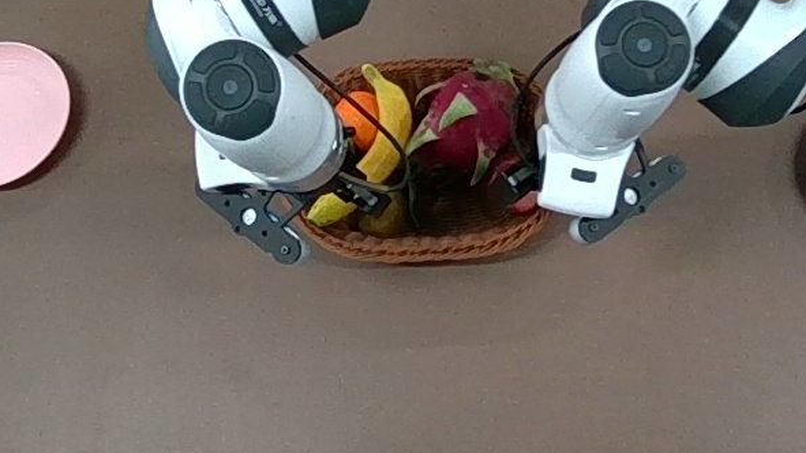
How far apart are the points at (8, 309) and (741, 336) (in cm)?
86.3
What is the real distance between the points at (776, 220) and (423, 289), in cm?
43.5
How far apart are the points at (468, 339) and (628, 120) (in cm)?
48.8
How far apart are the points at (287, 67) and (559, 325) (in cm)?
54.7
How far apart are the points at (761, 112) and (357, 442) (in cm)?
60.2
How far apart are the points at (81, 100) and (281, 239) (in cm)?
52.4
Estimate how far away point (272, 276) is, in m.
1.08
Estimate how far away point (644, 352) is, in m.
1.04
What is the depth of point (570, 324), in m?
1.05
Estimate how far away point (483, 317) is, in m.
1.06
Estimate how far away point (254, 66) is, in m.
0.62
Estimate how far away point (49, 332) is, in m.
1.06
